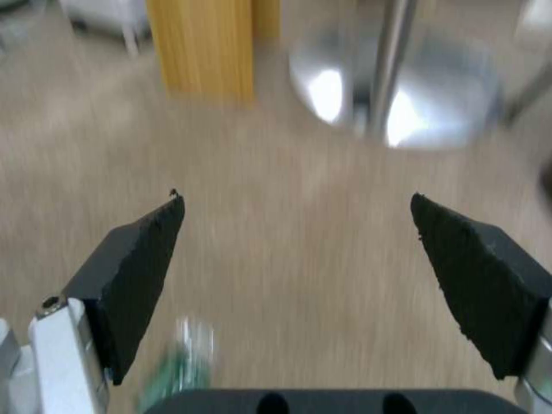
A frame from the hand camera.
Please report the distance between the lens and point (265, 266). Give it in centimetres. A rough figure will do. 39
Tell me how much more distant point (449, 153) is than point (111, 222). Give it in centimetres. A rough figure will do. 8
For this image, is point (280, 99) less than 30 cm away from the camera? no
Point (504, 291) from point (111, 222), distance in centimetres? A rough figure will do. 49
